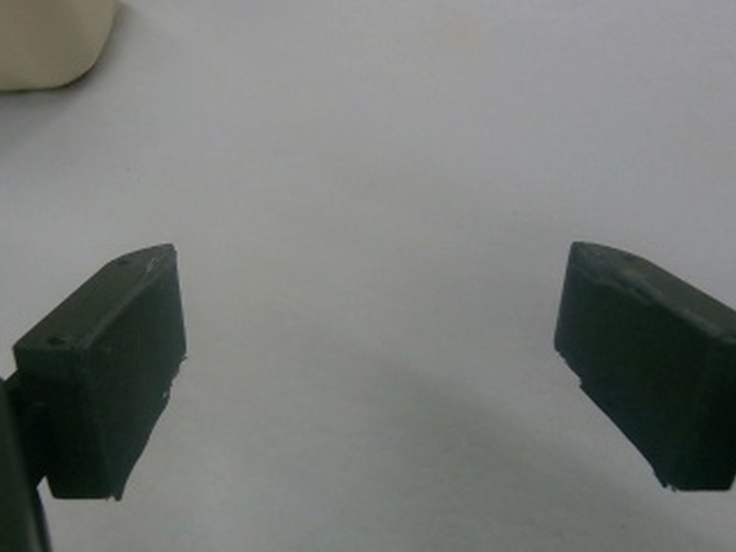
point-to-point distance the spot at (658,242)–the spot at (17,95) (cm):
25.1
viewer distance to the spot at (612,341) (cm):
8.7
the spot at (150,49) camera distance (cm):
21.6
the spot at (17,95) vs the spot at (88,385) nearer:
spot at (88,385)
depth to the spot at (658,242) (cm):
16.3
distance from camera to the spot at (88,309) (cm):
7.0
